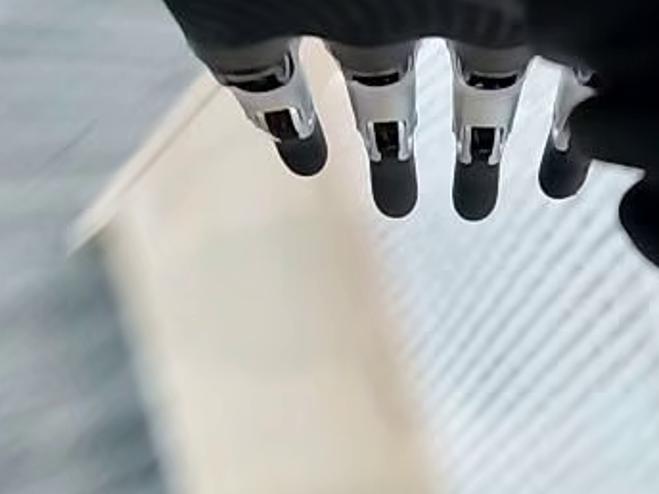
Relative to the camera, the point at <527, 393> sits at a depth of 266 mm.
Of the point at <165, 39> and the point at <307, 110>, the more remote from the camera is the point at <165, 39>.
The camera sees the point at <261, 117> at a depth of 152 mm.
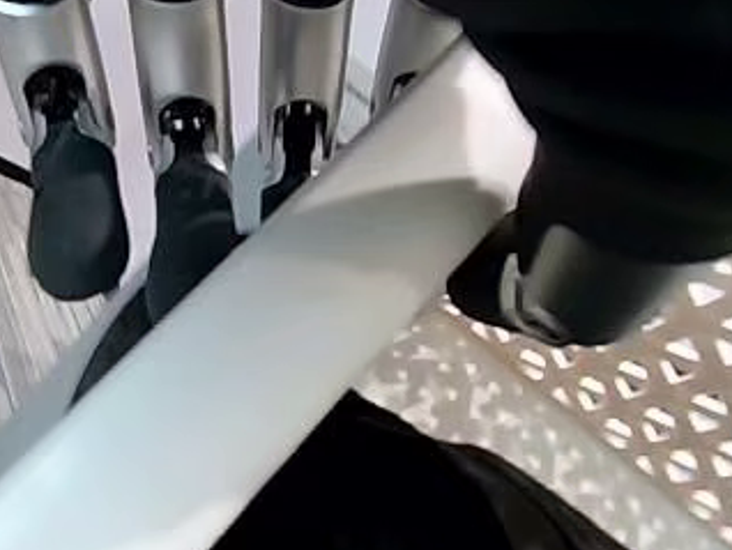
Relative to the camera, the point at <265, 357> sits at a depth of 87 mm.
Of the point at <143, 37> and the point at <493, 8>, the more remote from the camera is the point at <143, 37>.
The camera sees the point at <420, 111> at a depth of 108 mm.
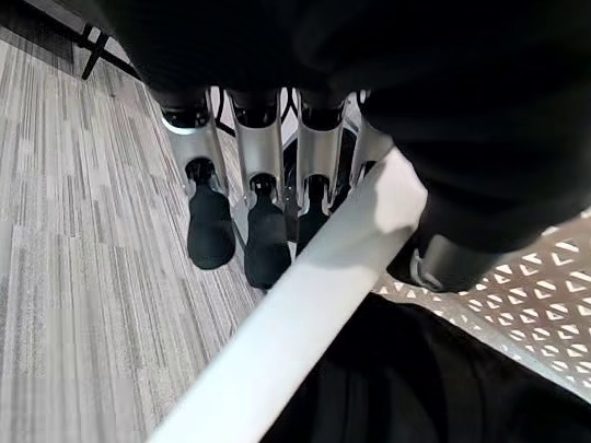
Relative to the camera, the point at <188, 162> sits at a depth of 126 mm.
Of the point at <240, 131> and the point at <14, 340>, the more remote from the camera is the point at <14, 340>.
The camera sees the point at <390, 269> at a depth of 118 mm.
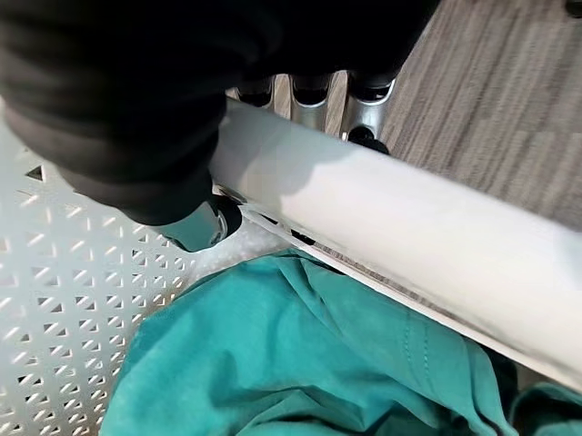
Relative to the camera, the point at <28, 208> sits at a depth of 119 mm.
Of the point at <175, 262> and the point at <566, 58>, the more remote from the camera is the point at <566, 58>.
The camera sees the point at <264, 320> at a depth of 162 mm.
